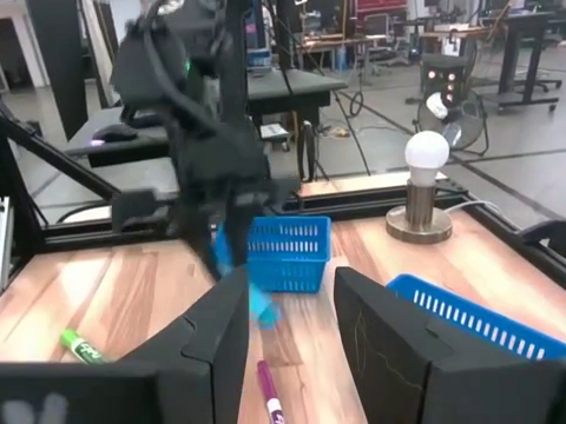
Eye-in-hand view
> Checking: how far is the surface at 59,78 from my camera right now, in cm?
316.6 centimeters
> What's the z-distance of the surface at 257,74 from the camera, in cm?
133.2 centimeters
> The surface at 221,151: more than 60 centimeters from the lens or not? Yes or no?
no
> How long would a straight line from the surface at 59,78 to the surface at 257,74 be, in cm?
268.8 centimeters
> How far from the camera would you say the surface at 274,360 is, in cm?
39.1 centimeters
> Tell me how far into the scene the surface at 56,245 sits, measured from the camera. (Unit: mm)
608 millimeters
